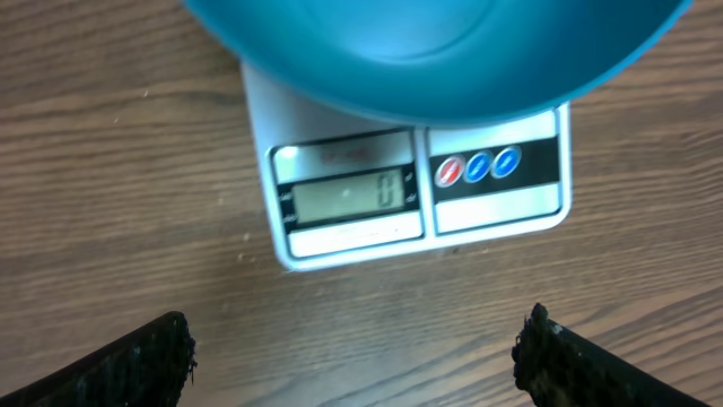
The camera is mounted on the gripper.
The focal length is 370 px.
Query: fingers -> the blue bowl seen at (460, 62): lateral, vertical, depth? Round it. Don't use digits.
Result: Right four centimetres; up six centimetres; forward ten centimetres.
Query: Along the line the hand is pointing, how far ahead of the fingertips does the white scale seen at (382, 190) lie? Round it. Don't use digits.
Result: Nine centimetres.
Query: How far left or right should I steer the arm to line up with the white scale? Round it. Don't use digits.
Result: Right one centimetre.
